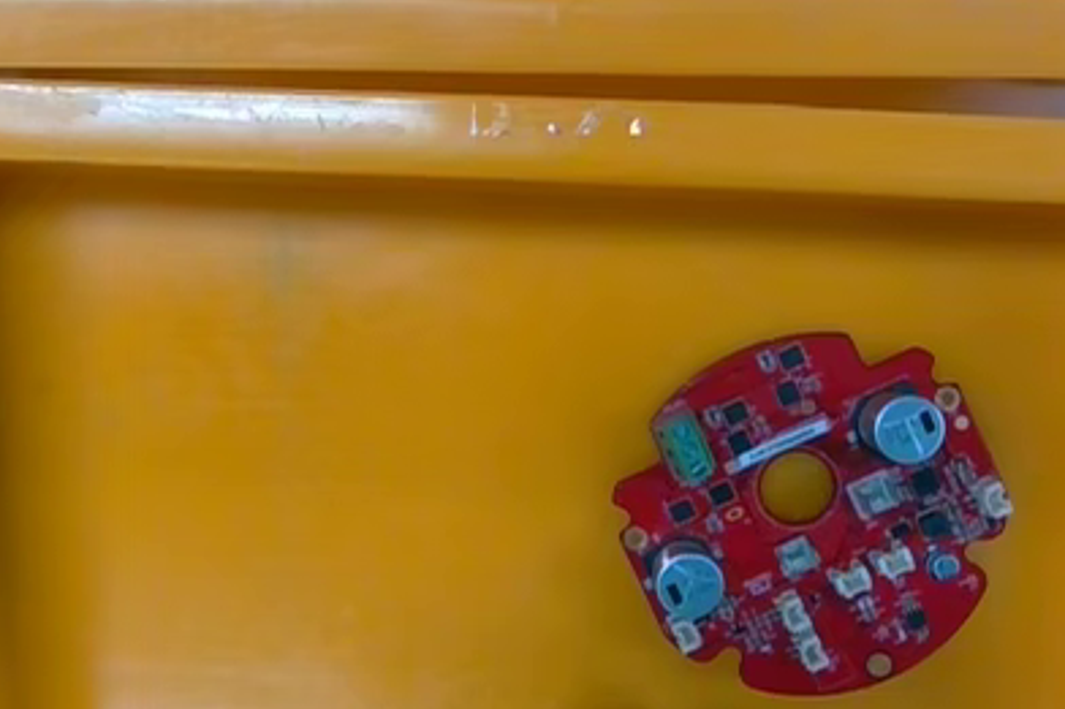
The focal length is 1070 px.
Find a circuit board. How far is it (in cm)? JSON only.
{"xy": [887, 569], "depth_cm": 26.0}
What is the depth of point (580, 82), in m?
0.194
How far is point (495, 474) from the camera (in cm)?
27.7
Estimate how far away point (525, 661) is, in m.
0.289
